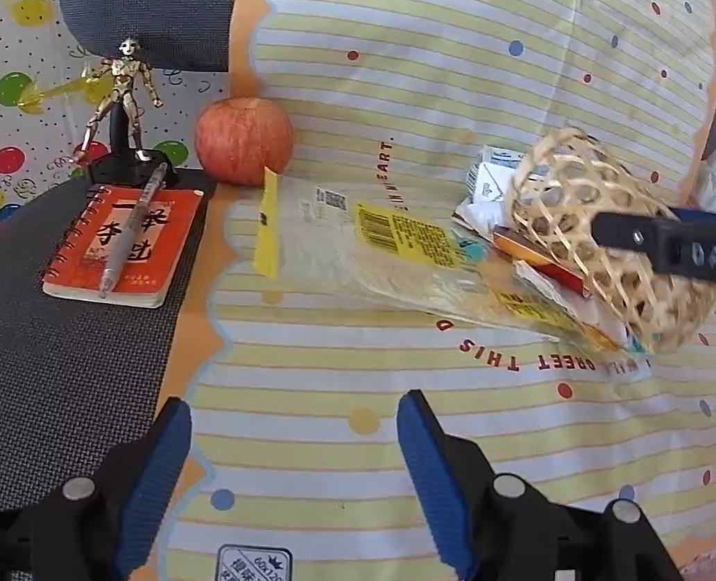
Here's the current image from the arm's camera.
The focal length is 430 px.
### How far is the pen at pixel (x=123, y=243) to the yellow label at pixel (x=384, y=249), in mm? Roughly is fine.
151

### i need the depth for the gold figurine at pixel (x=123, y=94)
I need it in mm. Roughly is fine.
266

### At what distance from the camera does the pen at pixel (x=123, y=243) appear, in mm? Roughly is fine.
222

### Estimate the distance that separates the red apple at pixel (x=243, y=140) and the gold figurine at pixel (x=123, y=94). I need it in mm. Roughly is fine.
106

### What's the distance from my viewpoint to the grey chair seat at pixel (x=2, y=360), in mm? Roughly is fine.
164

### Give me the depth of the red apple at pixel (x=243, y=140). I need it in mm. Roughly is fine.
284

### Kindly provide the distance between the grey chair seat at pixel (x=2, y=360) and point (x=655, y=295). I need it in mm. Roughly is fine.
341

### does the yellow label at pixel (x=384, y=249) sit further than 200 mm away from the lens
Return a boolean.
true

